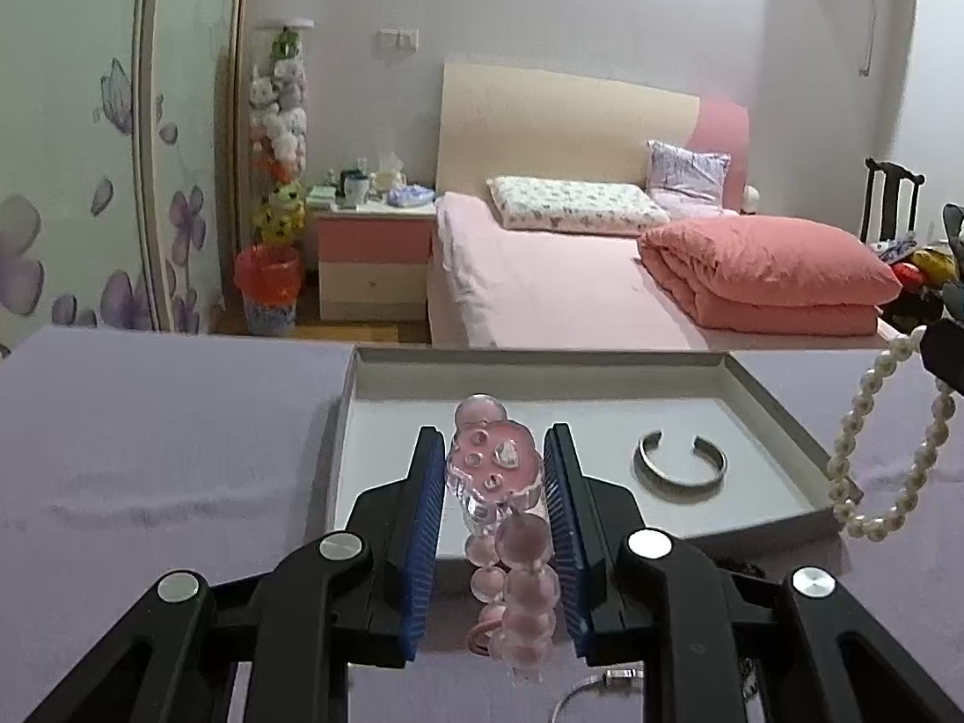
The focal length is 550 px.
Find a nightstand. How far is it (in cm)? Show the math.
Position in the image: (376, 249)
Edge pixels: (373, 201), (373, 320)
Span in the image = 320 - 201 = 119 px
Actual span ~ 46.2 cm
Distance from the camera = focal length * actual span / span in the image = 550 * 46.2 / 119 = 213.5 cm
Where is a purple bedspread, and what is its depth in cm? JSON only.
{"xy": [112, 459], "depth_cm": 28.5}
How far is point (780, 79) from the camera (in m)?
2.32
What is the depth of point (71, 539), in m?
0.22
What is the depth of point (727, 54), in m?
2.23
